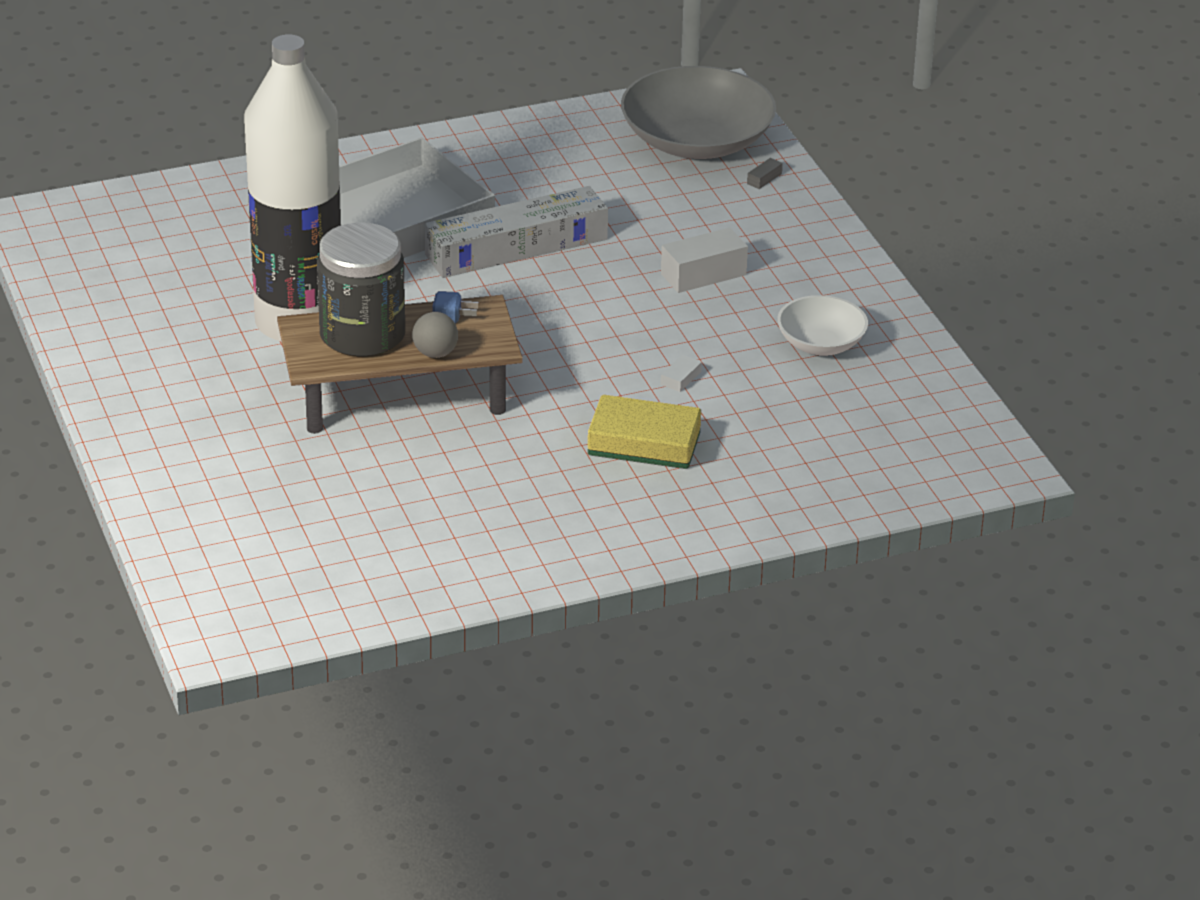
[INFO] nearer item, the spot at (816,693) vs the sponge near (644,431): sponge near (644,431)
[INFO] nearer item, the spot at (730,79) vs the jar near (361,290): jar near (361,290)
[INFO] the block near (764,173) camera range (meters): 3.59
[INFO] lens-to-spot at (305,362) distance (meters): 3.21
[INFO] depth at the spot at (375,194) (meters): 3.57
[INFO] viewer distance to the spot at (406,354) (meters): 3.23
